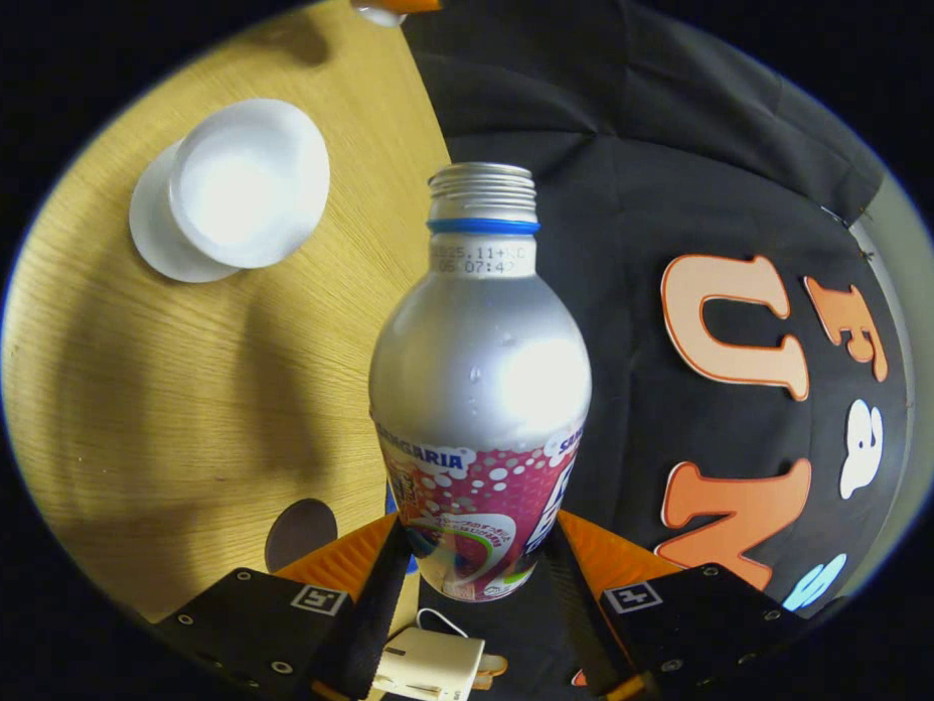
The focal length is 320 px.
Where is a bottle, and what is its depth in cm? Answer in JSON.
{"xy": [481, 364], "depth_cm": 6.9}
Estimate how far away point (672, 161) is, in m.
0.515
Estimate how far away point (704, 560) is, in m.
0.325
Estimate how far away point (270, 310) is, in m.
0.223
